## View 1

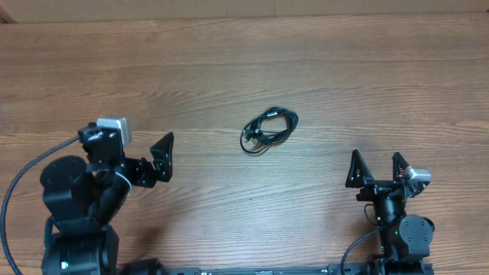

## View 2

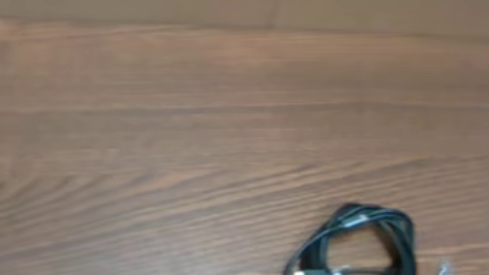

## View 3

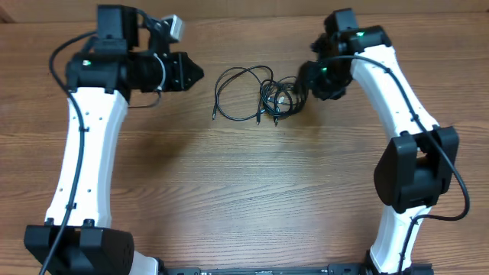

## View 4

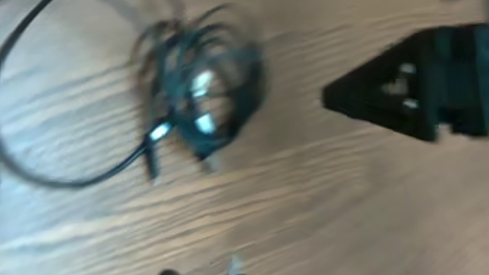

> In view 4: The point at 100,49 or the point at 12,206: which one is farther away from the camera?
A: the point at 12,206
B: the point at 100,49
B: the point at 100,49
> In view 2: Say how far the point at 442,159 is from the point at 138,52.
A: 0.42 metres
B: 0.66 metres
A: 0.42 metres
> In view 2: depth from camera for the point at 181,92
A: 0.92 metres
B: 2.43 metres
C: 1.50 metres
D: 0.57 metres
D: 0.57 metres
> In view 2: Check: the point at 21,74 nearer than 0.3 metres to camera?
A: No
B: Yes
A: No
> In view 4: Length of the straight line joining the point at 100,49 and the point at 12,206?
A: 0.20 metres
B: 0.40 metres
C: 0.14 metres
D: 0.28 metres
C: 0.14 metres
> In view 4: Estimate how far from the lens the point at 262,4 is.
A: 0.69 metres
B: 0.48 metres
B: 0.48 metres
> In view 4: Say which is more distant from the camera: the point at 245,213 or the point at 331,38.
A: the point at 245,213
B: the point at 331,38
B: the point at 331,38
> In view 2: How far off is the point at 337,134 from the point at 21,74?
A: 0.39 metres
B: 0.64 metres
A: 0.39 metres
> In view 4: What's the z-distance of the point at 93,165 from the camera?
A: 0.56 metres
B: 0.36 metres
B: 0.36 metres
